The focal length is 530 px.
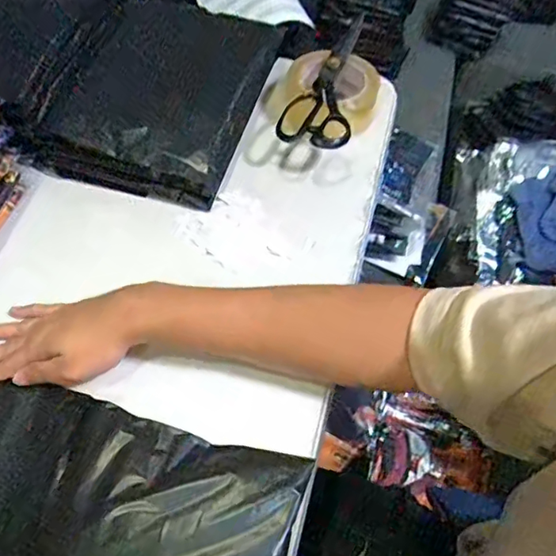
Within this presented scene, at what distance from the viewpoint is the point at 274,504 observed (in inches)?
15.79

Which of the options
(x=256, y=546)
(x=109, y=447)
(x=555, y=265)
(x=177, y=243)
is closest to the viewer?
(x=256, y=546)

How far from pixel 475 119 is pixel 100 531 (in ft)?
4.177

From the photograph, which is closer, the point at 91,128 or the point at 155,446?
the point at 155,446

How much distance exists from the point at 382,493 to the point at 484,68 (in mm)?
1039

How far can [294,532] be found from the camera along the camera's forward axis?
40.0 cm

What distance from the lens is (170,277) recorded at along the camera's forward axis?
575 millimetres

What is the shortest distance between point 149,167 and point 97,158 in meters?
0.064

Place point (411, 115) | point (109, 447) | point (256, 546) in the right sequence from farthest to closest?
point (411, 115) → point (109, 447) → point (256, 546)

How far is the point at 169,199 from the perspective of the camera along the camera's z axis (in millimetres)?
607

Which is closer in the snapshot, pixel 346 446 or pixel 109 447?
pixel 109 447

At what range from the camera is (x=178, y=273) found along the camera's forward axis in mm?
574

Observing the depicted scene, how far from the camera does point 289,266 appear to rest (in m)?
0.566

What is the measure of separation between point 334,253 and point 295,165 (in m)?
0.144

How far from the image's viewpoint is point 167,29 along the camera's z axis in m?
0.610

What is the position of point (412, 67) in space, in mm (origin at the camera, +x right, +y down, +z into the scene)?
(306, -481, 1276)

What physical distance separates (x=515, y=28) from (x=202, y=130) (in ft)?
3.206

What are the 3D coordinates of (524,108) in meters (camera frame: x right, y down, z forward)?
(0.591, -0.406, 1.347)

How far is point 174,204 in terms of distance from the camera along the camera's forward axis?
23.52 inches

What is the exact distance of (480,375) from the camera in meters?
0.359

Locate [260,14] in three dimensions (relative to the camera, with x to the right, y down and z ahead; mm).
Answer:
(-35, -481, 1006)

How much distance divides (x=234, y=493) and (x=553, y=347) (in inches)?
9.77

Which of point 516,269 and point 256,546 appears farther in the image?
point 516,269
